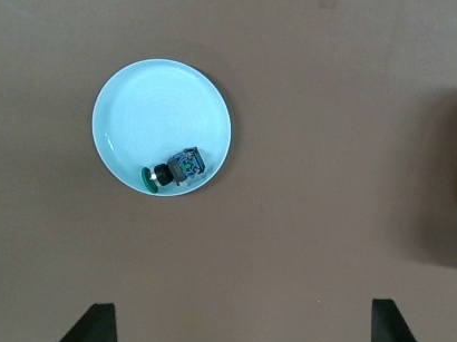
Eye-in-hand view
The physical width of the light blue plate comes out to 0.186m.
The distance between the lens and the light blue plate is 0.581m.
